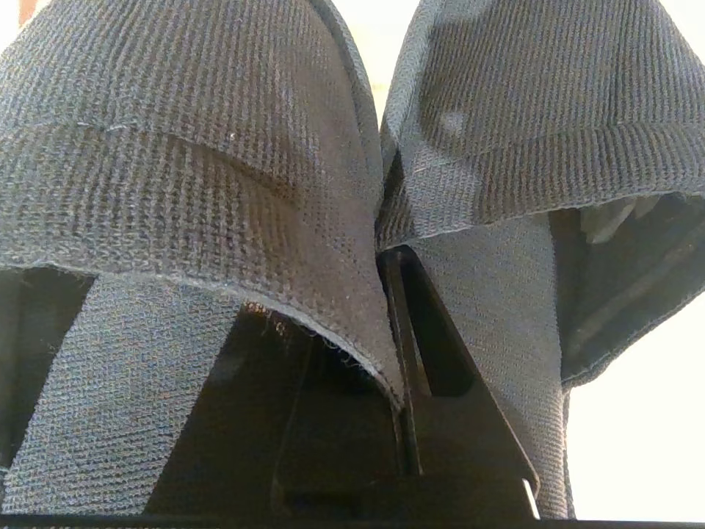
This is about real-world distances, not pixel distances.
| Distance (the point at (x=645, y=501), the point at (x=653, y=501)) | 0.8 cm |
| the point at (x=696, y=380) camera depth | 50.7 cm |
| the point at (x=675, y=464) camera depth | 53.9 cm |
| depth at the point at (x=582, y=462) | 53.4 cm |
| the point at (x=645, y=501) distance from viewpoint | 55.7 cm |
